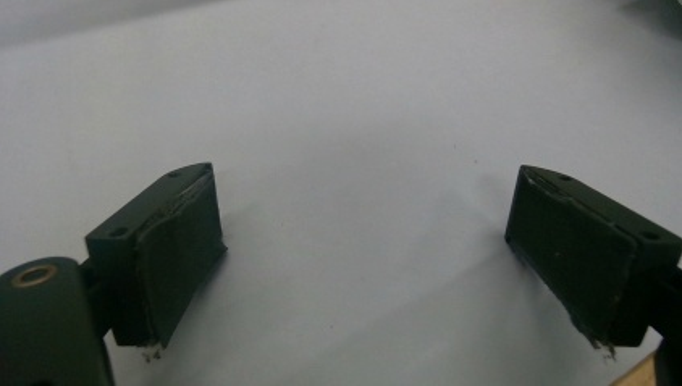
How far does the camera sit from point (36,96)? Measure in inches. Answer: Approx. 5.3 in
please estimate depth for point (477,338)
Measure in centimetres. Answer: Approx. 9.0 cm
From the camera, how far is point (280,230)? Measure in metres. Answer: Approx. 0.105 m
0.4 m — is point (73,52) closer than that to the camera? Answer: Yep
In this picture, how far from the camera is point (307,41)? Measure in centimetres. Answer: Approx. 15.7 cm
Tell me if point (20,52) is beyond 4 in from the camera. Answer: Yep
